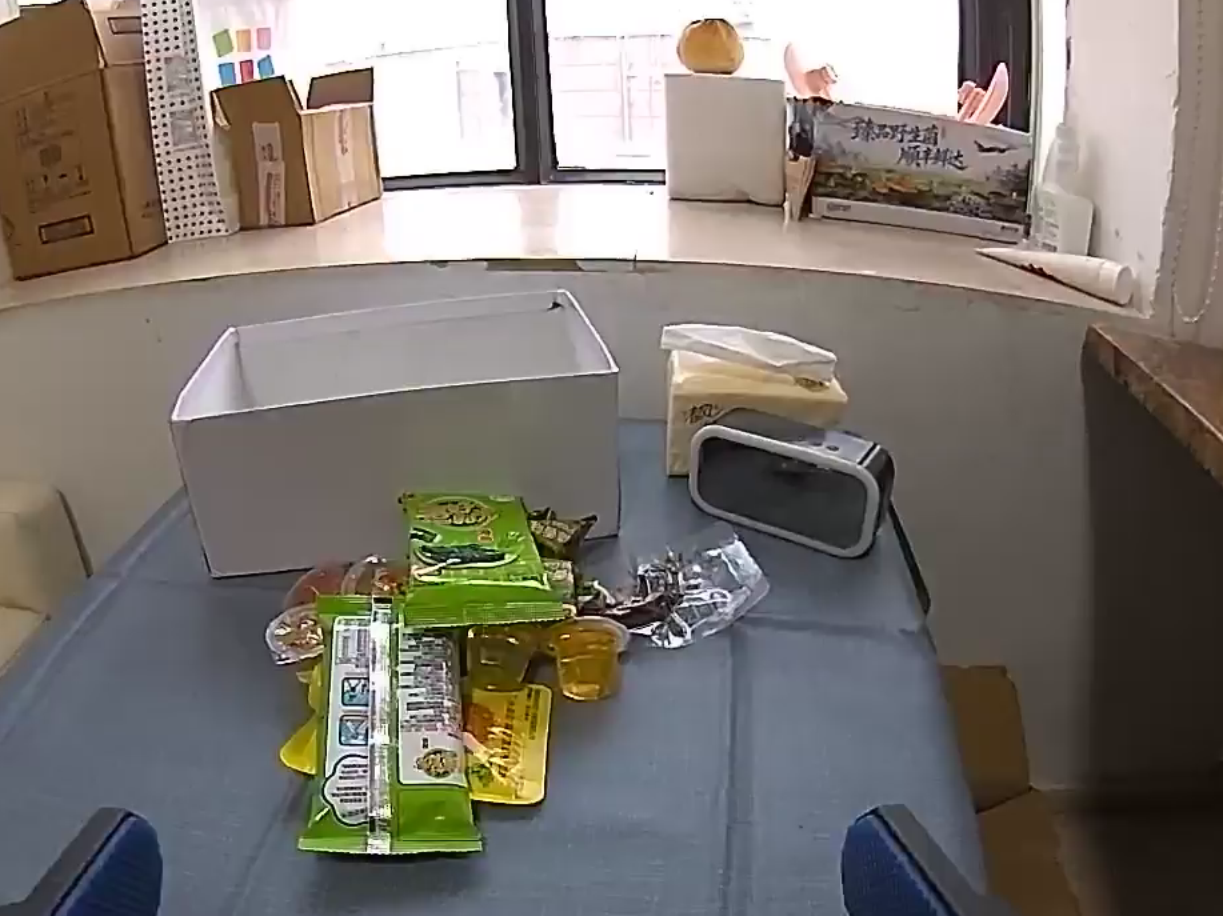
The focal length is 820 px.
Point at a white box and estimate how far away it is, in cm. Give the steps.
Pixel: (306, 424)
Opposite edges: (178, 456), (617, 407)
Span in the image = sqrt((617 - 178)^2 + (456 - 407)^2) = 442 px
Physical span: about 28.2 cm
Depth = focal length * physical span / span in the image = 820 * 28.2 / 442 = 52.3 cm
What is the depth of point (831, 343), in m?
0.71
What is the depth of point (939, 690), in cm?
41.2
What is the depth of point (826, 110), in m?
0.82
